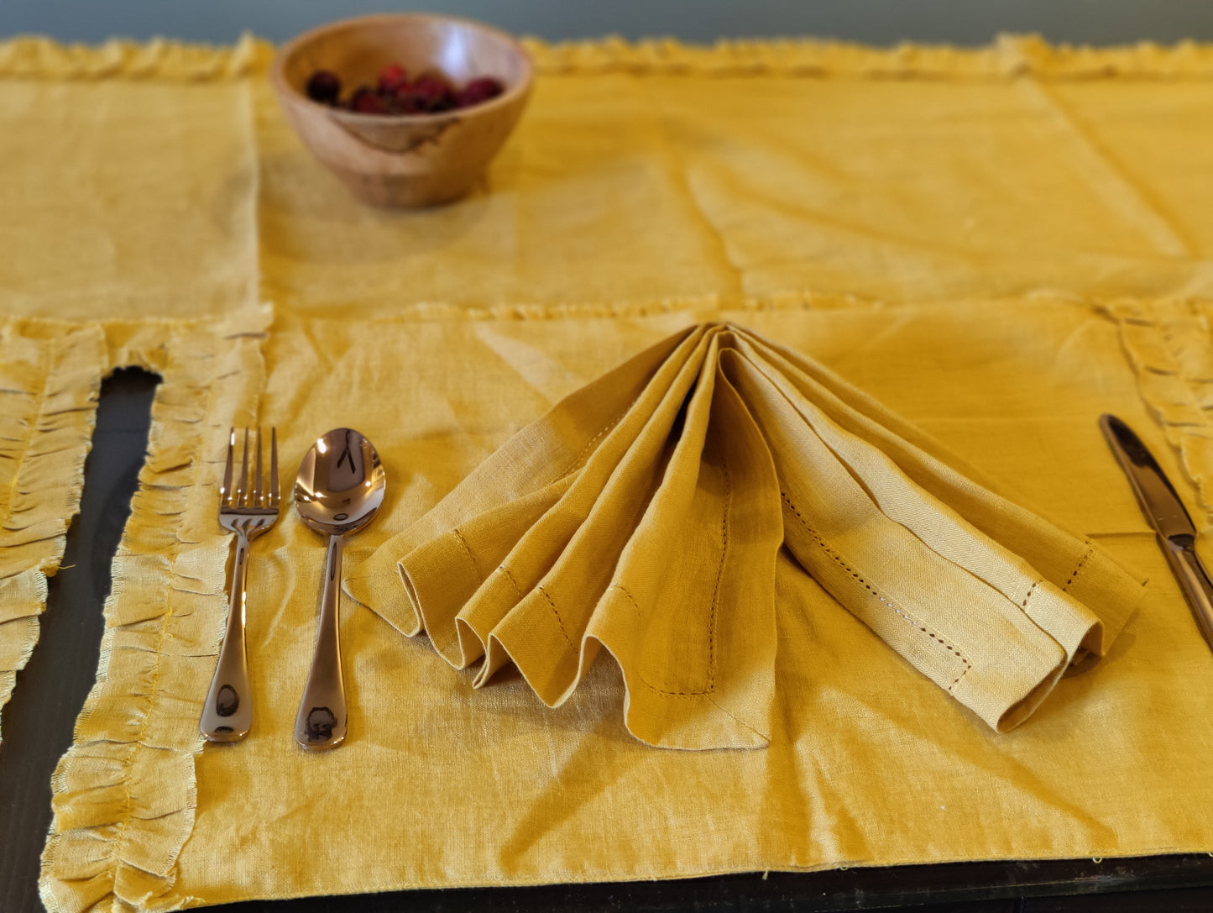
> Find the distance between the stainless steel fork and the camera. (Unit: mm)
807mm.
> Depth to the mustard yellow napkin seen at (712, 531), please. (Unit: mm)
804mm.
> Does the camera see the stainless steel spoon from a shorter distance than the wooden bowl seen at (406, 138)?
Yep.
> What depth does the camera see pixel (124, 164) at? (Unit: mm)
1112mm.
